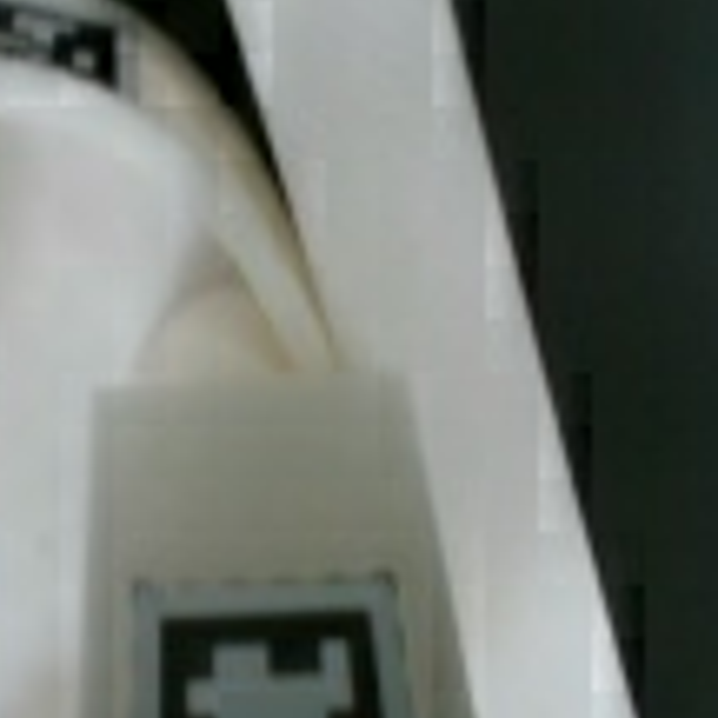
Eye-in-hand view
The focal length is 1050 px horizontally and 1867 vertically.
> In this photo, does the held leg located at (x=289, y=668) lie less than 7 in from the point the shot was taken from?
Yep
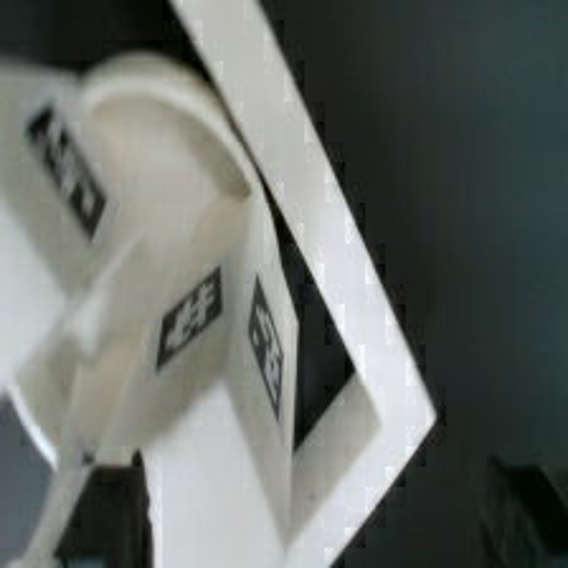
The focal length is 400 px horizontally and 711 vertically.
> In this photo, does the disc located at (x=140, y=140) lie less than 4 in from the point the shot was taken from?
Nope
